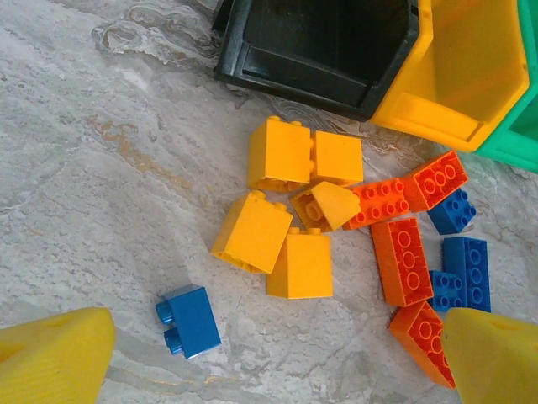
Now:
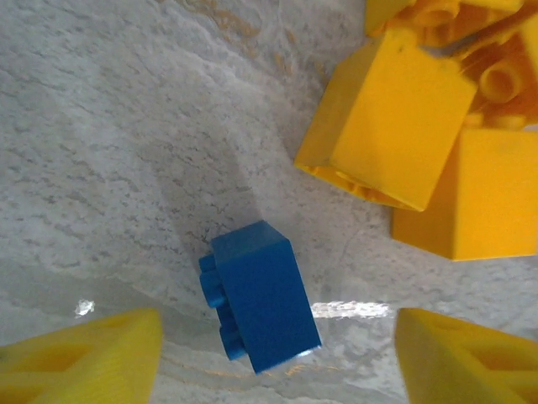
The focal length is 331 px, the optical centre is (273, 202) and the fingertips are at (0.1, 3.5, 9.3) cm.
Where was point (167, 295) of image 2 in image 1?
[133, 329]
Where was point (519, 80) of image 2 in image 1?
[318, 211]
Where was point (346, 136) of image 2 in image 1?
[232, 238]
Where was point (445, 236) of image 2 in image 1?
[285, 287]
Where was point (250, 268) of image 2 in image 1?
[186, 301]
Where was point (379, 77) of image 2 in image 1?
[246, 212]
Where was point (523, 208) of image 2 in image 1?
[322, 271]
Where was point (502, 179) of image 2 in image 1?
[310, 258]
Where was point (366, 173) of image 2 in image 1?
[242, 256]
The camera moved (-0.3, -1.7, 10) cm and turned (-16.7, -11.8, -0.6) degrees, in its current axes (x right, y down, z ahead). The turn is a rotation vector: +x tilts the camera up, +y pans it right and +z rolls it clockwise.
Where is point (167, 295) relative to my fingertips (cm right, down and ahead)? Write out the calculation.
Match in image 1: (133, 329)
Lens distortion: small
Corrected for the turn = (133, 329) rotated by (16.7, 11.8, 0.6) degrees = (213, 221)
Shift in y = 221 - 295 = -74 px
Pixels from centre = 221 - 202 = 19 px
Depth = (focal length × move down - pixels from centre × move ahead) / shift = (331 × (-1.7) - 19 × 10) / (-74) = (-562.7 - 190) / (-74) = -752.7 / (-74) = 10.2 cm
Right of the camera = (x - centre x) × depth / focal length = (167 - 273) × 10.2 / 331 = -3.3 cm
Down from the camera = (y - centre y) × depth / focal length = (295 - 202) × 10.2 / 331 = 2.9 cm
From the fingertips = (right, down, depth) - fingertips = (-3.3, 2.9, 10.2) - (0.1, 3.5, 9.3) = (-3.4, -0.6, 0.9) cm
Is that point where the fingertips would close? maybe
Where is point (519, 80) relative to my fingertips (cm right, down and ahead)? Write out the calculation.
Match in image 1: (318, 211)
Lens distortion: small
Corrected for the turn = (318, 211) rotated by (16.7, 11.8, 0.6) degrees = (394, 111)
Shift in x = 394 - 519 = -125 px
Pixels from centre = 394 - 273 = 121 px
Depth = (focal length × move right - pixels from centre × move ahead) / shift = (331 × (-0.3) - 121 × 10) / (-125) = (-99.3 - 1210) / (-125) = -1309.3 / (-125) = 10.5 cm
Right of the camera = (x - centre x) × depth / focal length = (519 - 273) × 10.5 / 331 = 7.8 cm
Down from the camera = (y - centre y) × depth / focal length = (80 - 202) × 10.5 / 331 = -3.9 cm
From the fingertips = (right, down, depth) - fingertips = (7.8, -3.9, 10.5) - (0.1, 3.5, 9.3) = (7.7, -7.4, 1.2) cm
Is that point where the fingertips would close? no
